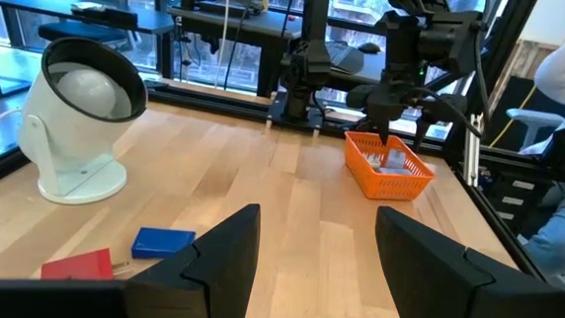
Q: If I'm looking through this camera, how far away is the spot at 522,78 (m)?
A: 2.789 m
Q: I want to know how far the spot at 49,234 is from the spot at 20,239. In m, please.
A: 0.026 m
Q: What is the distance between the camera and the spot at 20,239 (m)?
A: 0.345 m
Q: The spot at 207,4 or the spot at 81,39: which one is farther away from the camera?
A: The spot at 207,4
Q: What's the distance to the spot at 372,152 from the camera position (m)?
A: 0.631 m
Q: which is deeper the spot at 314,170 or the spot at 49,234
A: The spot at 314,170
